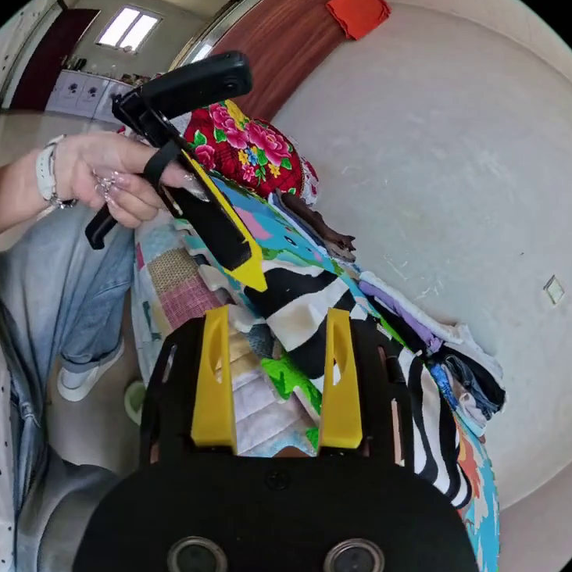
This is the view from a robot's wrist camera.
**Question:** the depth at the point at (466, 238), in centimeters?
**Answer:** Maybe 81 cm.

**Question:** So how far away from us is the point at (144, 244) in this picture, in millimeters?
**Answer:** Depth: 329 mm.

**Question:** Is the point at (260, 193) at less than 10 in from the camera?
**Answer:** No

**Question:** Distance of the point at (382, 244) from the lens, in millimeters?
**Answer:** About 1062 mm from the camera.

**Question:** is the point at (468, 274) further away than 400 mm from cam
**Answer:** Yes

